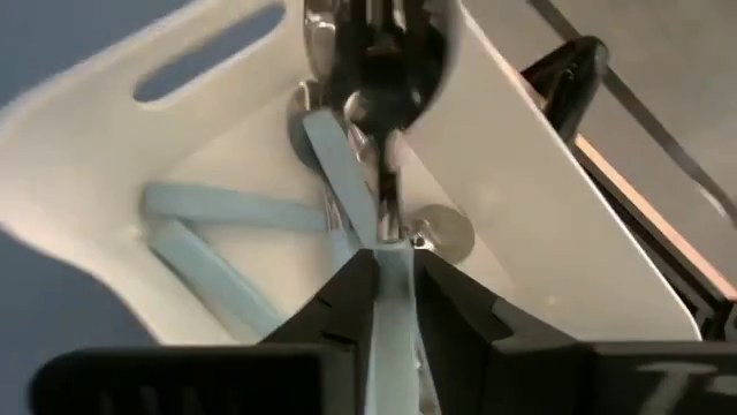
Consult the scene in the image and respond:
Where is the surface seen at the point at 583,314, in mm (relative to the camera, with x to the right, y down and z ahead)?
(96, 47, 164)

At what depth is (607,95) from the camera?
51.26 inches

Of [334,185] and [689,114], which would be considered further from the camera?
[689,114]

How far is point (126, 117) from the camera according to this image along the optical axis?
0.370 feet

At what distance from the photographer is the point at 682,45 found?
4.682 ft

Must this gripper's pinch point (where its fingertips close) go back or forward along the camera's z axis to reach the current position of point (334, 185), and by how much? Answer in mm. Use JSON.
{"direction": "forward", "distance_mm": 60}

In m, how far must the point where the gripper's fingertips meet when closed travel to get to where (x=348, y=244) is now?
0.065

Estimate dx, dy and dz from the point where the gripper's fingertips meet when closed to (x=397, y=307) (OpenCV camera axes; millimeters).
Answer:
(-2, 8, -9)

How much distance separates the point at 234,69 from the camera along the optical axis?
133 mm

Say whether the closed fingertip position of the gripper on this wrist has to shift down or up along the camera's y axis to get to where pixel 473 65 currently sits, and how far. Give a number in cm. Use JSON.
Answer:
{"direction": "up", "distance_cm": 6.8}

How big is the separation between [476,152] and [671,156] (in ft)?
5.211

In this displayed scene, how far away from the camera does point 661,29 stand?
1.412 m

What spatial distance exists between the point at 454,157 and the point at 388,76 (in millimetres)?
53

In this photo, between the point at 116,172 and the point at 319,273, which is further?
the point at 319,273

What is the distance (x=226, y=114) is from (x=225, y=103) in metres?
0.011

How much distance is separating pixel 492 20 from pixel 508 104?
129.0 cm

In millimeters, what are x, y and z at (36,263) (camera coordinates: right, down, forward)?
(-137, 23, 154)

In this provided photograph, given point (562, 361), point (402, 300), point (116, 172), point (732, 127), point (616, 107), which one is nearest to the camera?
point (562, 361)

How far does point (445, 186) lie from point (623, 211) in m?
0.105

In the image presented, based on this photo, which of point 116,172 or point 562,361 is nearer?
point 562,361

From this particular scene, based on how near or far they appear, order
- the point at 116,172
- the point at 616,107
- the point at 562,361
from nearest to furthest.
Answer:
the point at 562,361
the point at 116,172
the point at 616,107

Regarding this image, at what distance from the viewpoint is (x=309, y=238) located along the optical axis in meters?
0.175

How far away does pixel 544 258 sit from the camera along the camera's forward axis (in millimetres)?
167

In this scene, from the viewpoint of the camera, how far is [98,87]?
96mm

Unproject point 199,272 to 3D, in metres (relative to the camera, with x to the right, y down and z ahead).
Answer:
(-0.072, 0.028, 0.161)

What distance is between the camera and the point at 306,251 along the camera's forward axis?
0.571 ft

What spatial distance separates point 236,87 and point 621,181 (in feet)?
0.691
